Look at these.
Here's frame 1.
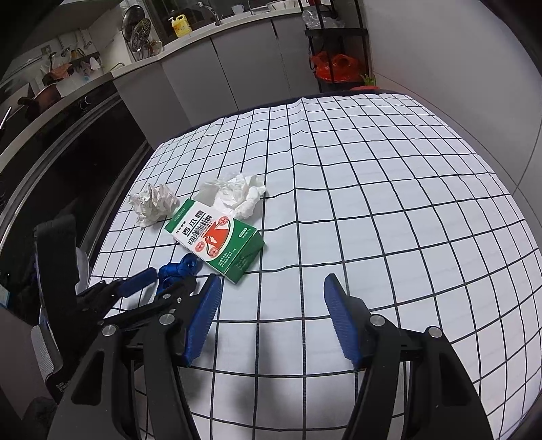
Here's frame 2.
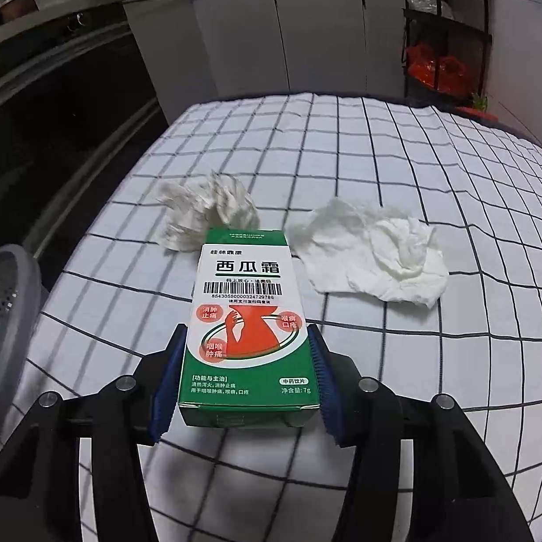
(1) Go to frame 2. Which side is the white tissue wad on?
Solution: Right.
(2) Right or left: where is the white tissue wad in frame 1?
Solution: Left.
